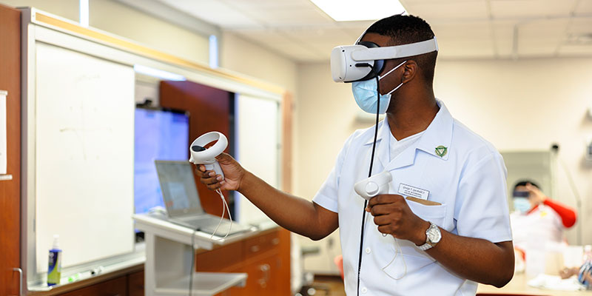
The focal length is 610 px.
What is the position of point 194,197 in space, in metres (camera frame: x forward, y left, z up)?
(3.46, 0.58, -0.29)

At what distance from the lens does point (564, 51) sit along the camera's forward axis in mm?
6488

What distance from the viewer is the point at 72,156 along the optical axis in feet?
9.09

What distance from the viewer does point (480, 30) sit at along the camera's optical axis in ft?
17.4

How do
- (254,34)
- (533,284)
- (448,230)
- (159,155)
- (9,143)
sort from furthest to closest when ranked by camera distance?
(254,34) > (159,155) > (533,284) > (9,143) > (448,230)

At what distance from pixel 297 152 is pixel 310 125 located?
381mm

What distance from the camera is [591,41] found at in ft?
19.1

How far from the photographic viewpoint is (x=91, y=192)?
2943 mm

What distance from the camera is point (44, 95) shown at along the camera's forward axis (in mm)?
2580

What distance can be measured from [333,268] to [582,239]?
2.88m

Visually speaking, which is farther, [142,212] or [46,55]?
[142,212]

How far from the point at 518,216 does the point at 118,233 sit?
3858 mm

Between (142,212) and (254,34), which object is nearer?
(142,212)

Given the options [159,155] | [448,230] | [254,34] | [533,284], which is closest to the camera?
[448,230]

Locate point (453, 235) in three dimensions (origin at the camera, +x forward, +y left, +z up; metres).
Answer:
(1.35, -0.35, -0.19)

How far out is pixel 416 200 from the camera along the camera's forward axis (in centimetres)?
149

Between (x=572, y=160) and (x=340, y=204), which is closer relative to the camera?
(x=340, y=204)

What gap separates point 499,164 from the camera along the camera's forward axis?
4.77 feet

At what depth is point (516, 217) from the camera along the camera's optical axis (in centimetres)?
557

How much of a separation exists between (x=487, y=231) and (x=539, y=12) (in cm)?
361

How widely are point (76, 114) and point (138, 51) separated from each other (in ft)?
2.00

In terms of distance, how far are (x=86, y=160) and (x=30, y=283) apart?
632 mm

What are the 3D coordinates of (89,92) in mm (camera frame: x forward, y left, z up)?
(2906, 987, 264)
